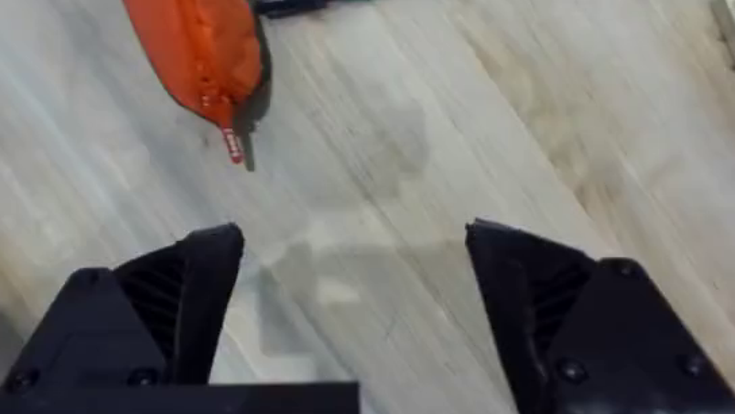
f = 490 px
Point (150, 89) is at a depth of 37 cm.
The estimated depth of point (389, 18) from the camera is 38 cm.
Point (604, 20) sits 40 cm from the camera.
